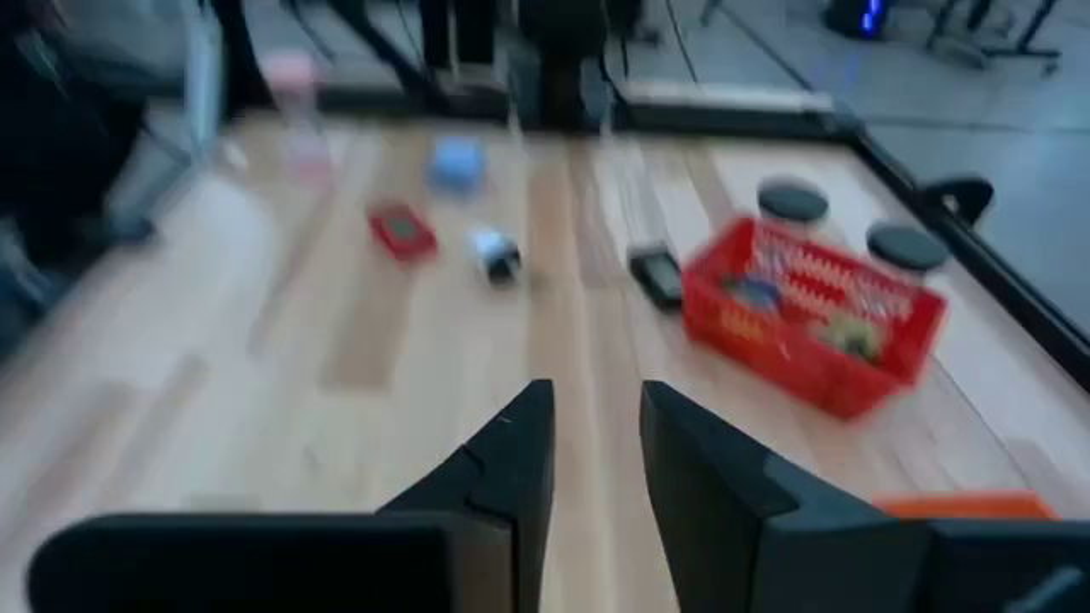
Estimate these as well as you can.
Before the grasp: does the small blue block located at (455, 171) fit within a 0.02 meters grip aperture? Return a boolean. False
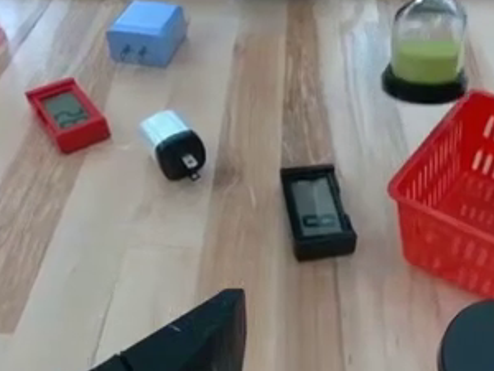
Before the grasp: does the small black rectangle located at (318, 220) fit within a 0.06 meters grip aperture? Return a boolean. True
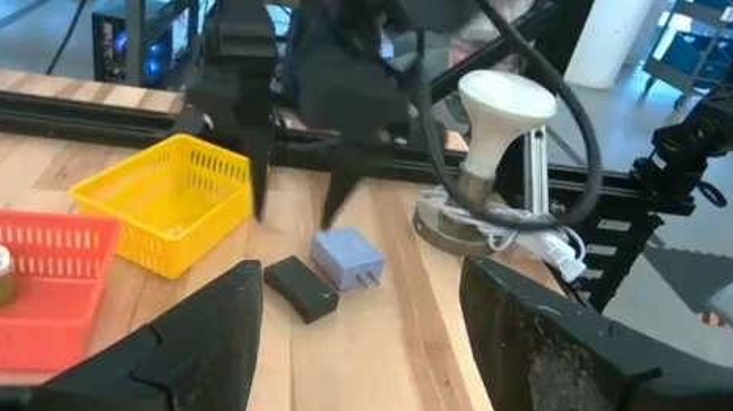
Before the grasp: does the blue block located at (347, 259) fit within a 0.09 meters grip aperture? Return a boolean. True
